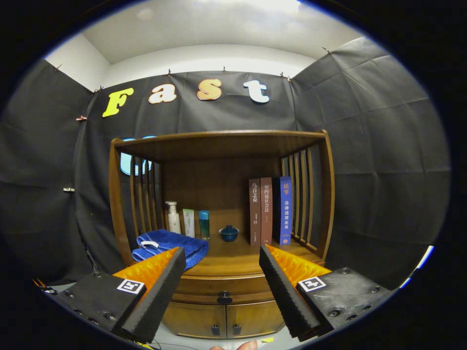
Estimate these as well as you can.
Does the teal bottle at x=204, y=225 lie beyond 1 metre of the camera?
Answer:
No.
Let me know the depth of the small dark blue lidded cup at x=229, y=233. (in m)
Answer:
0.533 metres or so.
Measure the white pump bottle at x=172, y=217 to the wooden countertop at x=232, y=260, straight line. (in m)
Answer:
Approximately 0.283 metres.
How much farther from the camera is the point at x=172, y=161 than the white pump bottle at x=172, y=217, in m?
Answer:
0.085 metres behind.
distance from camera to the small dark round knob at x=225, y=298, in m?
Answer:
That's 0.276 metres.
